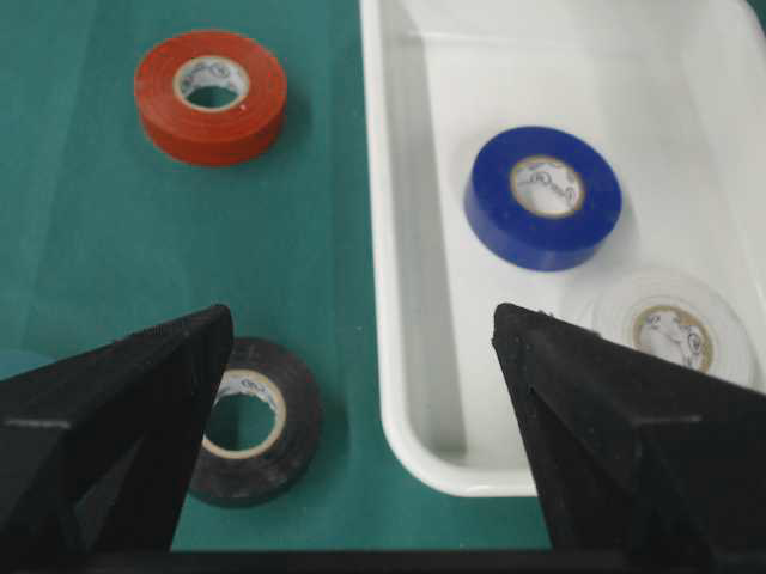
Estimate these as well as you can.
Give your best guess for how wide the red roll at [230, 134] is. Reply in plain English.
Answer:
I'd say 2.7 inches.
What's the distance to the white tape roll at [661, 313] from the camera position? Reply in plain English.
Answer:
13.5 inches or so.
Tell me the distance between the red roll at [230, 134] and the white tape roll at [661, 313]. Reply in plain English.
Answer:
About 8.3 inches apart.
